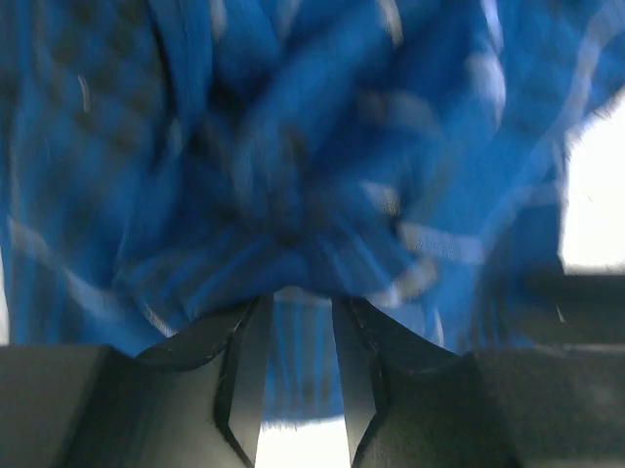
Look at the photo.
Q1. Where along the depth axis is point (59, 313), counting from the camera?
A) 12.1 cm
B) 20.8 cm
C) 7.0 cm
A1. A

Q2. Need depth of point (229, 23) from the camera.
A) 2.6 cm
B) 5.3 cm
C) 22.3 cm
D) 10.8 cm
A2. D

Q3. Is point (323, 189) less than 16 cm out from the lens?
A) No
B) Yes
A3. B

Q4. Any idea how far point (252, 244) is from point (323, 189)?
A) 2.9 cm
B) 6.2 cm
C) 1.3 cm
A4. A

